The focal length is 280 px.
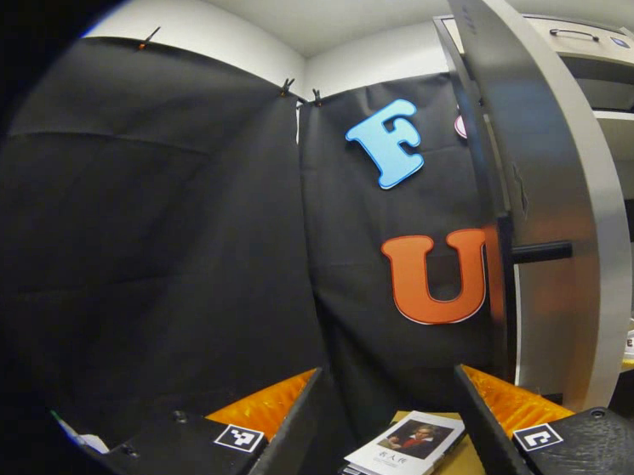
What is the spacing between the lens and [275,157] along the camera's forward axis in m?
0.924

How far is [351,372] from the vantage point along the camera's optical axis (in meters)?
0.895

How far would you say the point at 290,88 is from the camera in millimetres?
1039

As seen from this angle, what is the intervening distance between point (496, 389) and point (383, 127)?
40.20 inches

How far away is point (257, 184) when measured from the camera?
859mm

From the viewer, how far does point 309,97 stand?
1110 mm

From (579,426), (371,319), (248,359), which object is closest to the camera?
(579,426)

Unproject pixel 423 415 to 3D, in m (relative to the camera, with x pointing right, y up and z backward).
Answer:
(0.247, -0.553, -0.546)

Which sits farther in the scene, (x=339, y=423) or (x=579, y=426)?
(x=339, y=423)

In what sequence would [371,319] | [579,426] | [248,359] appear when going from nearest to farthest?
[579,426] → [248,359] → [371,319]

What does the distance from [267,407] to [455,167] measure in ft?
3.019

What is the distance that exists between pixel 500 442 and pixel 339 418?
107.0 centimetres

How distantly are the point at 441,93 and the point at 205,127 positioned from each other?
833 mm

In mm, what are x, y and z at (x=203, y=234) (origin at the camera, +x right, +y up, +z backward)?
(-322, 15, -721)

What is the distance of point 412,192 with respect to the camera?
87.1cm

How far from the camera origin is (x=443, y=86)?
81.3 centimetres

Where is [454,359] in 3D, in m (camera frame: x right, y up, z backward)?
(0.424, -0.458, -0.722)

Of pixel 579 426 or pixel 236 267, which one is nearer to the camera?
pixel 579 426

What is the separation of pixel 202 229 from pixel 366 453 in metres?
0.773

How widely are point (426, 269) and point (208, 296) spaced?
673 mm

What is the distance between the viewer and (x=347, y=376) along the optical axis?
90.0 centimetres

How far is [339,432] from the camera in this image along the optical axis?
2.692 ft

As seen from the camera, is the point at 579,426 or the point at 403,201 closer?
the point at 579,426
